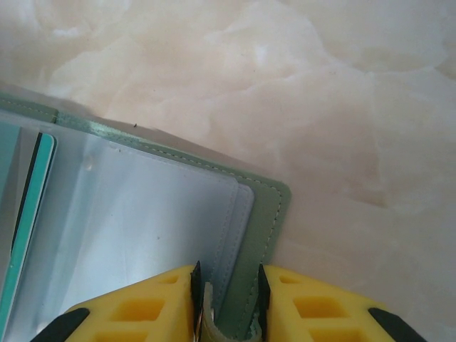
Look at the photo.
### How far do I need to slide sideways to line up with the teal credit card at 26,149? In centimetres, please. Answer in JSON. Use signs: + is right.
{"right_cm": -8.4}

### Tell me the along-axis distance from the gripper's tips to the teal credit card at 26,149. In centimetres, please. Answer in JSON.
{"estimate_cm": 3.9}

